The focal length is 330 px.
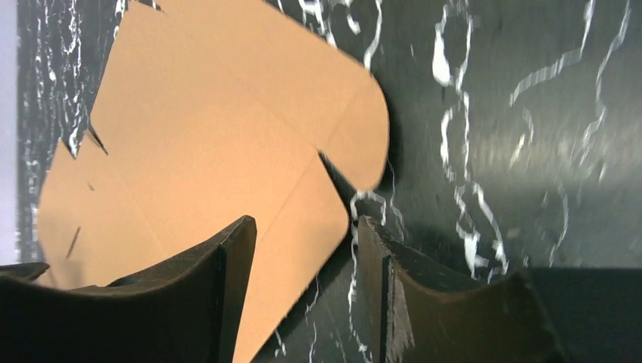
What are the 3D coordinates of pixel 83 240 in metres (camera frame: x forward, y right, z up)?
(0.425, -0.311, -0.072)

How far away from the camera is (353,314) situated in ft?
0.662

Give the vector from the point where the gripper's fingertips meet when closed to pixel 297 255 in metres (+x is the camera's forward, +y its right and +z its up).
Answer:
(0.076, -0.008, -0.031)

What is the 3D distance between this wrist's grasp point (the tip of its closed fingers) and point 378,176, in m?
0.065

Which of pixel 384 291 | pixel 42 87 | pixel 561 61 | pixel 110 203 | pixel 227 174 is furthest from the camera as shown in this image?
pixel 42 87

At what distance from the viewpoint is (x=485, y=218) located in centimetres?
16.2

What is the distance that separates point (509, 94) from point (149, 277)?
0.548 feet

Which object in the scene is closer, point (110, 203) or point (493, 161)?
point (493, 161)

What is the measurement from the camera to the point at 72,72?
1.499 ft

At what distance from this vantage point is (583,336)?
1.19 inches

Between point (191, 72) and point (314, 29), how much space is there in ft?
0.455

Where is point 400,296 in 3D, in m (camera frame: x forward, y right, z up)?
(0.079, 0.019, -0.027)

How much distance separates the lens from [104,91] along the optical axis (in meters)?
0.399

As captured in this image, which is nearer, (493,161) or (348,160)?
(493,161)

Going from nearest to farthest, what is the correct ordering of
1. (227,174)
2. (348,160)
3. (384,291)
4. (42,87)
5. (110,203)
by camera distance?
1. (384,291)
2. (348,160)
3. (227,174)
4. (110,203)
5. (42,87)

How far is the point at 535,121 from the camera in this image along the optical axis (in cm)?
15.1

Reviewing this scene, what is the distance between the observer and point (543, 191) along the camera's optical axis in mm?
149

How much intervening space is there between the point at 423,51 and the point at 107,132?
1.243 ft

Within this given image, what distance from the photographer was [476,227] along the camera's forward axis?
0.538 feet

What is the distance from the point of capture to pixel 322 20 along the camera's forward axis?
0.718ft

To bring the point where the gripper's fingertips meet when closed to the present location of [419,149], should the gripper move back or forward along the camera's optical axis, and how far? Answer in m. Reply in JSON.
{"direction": "forward", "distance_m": 0.032}

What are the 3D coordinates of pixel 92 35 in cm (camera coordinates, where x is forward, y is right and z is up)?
(42.1, -29.7, 19.4)

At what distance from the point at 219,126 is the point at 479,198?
0.681 ft

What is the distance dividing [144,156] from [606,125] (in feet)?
1.207

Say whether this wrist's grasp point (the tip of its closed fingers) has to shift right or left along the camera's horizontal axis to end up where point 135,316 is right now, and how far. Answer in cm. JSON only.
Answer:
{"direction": "left", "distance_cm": 2.3}

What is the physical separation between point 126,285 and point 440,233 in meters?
0.147

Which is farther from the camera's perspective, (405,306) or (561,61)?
(561,61)
